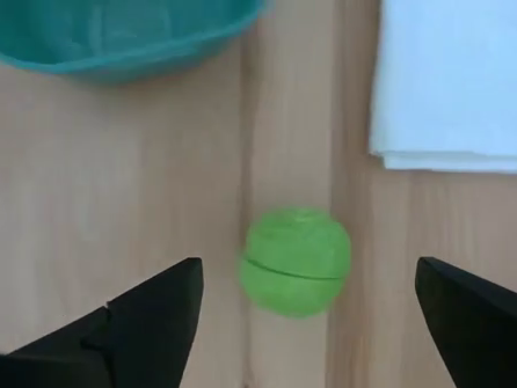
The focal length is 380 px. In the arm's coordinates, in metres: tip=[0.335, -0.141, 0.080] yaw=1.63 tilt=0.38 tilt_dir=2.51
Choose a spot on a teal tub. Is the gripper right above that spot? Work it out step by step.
Teal tub: at (103, 42)
Where the gripper would land: (275, 252)
Error right in the image ≈ -0.070 m
Error up in the image ≈ 0.091 m
Image right, in the arm's axes = (cos(yaw), sin(yaw)) = (cos(1.63), sin(1.63)) = (-0.059, 0.998)
Image up, in the arm's axes = (-sin(yaw), cos(yaw)) = (-0.998, -0.059)
Move = error right * image right + error up * image up = -0.070 * (-0.059, 0.998) + 0.091 * (-0.998, -0.059) = (-0.087, -0.075) m
New position = tip + move = (0.335, -0.141) + (-0.087, -0.075) = (0.248, -0.216) m
Length of the move = sqrt((-0.087)^2 + (-0.075)^2) = 0.115 m
Lined up (within 0.02 m)? 0.115 >= 0.02, so no
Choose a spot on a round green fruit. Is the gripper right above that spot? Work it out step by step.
Round green fruit: at (295, 261)
Where the gripper would land: (275, 252)
Error right in the image ≈ 0.008 m
Error up in the image ≈ -0.003 m
Image right, in the arm's axes = (cos(yaw), sin(yaw)) = (cos(1.63), sin(1.63)) = (-0.059, 0.998)
Image up, in the arm's axes = (-sin(yaw), cos(yaw)) = (-0.998, -0.059)
Move = error right * image right + error up * image up = 0.008 * (-0.059, 0.998) + (-0.003) * (-0.998, -0.059) = (0.003, 0.008) m
New position = tip + move = (0.335, -0.141) + (0.003, 0.008) = (0.338, -0.133) m
Length of the move = sqrt(0.003^2 + 0.008^2) = 0.009 m
Lined up (within 0.02 m)? 0.009 < 0.02, so yes
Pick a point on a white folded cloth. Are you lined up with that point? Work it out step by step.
White folded cloth: at (474, 80)
Where the gripper would land: (275, 252)
Error right in the image ≈ 0.108 m
Error up in the image ≈ 0.081 m
Image right, in the arm's axes = (cos(yaw), sin(yaw)) = (cos(1.63), sin(1.63)) = (-0.059, 0.998)
Image up, in the arm's axes = (-sin(yaw), cos(yaw)) = (-0.998, -0.059)
Move = error right * image right + error up * image up = 0.108 * (-0.059, 0.998) + 0.081 * (-0.998, -0.059) = (-0.087, 0.103) m
New position = tip + move = (0.335, -0.141) + (-0.087, 0.103) = (0.248, -0.038) m
Length of the move = sqrt((-0.087)^2 + 0.103^2) = 0.135 m
Lined up (within 0.02 m)? 0.135 >= 0.02, so no
